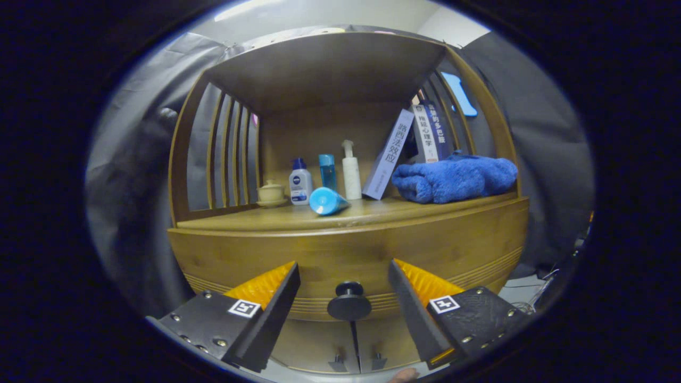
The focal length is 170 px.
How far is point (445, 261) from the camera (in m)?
0.154
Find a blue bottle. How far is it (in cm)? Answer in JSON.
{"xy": [327, 163], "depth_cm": 45.4}
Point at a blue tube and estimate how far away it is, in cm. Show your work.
Position in the image: (327, 201)
Edges: (312, 193), (339, 210)
Size in pixels = sqrt((339 - 312)^2 + (210 - 193)^2) = 32 px
Actual size ≈ 3.8 cm
Distance = focal length * actual size / size in pixels = 170 * 3.8 / 32 = 20.2 cm
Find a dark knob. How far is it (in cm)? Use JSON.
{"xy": [348, 307], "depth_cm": 11.9}
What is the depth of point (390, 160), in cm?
36.0
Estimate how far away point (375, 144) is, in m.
0.534
